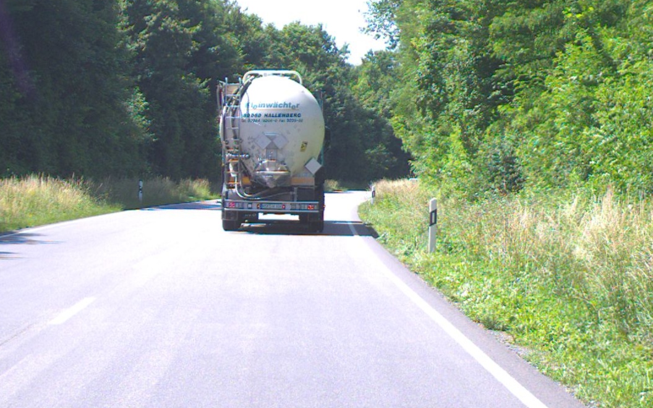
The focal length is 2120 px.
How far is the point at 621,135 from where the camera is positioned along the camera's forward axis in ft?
126

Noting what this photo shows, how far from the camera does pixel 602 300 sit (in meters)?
20.2

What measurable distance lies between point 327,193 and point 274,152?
1573mm

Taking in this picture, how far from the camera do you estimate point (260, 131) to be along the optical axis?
162 ft

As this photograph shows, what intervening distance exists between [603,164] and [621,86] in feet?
18.7

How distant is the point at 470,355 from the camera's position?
1748cm

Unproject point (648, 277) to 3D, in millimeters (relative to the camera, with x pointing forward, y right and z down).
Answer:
(17080, 2598, 589)

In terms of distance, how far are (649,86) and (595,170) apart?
19.8 feet

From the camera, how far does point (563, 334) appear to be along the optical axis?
18.8m

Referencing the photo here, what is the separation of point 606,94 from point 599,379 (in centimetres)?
2633

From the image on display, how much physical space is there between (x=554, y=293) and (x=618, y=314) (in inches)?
124

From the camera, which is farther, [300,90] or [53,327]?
[300,90]

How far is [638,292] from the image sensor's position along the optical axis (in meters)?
18.4

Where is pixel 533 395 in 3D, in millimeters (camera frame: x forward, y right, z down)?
(14532, 1418, 1301)

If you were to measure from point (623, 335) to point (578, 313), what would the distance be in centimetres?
269

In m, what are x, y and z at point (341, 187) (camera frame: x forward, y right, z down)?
(51.72, 0.37, -0.41)

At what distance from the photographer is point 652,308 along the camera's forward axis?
60.0ft

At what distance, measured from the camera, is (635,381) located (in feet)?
50.2

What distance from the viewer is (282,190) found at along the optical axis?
4981 centimetres
